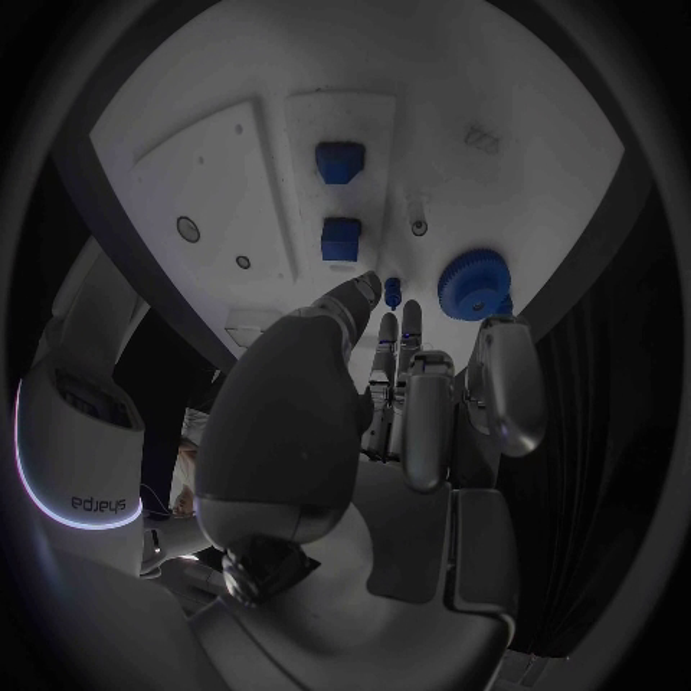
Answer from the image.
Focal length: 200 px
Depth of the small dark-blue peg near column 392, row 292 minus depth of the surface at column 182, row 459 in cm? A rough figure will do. -86
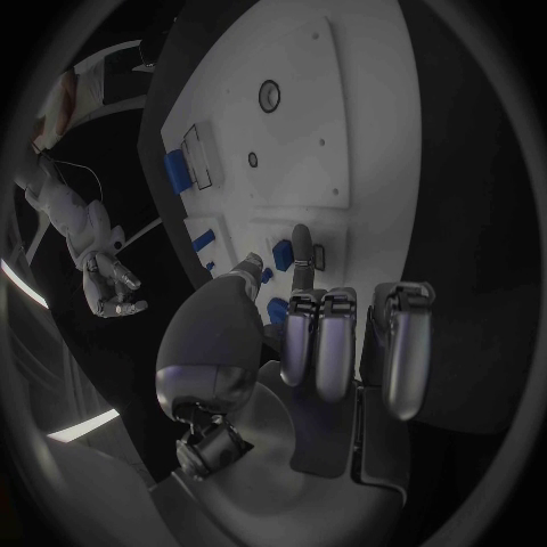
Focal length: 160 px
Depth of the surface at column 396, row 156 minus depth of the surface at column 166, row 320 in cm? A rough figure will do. -123
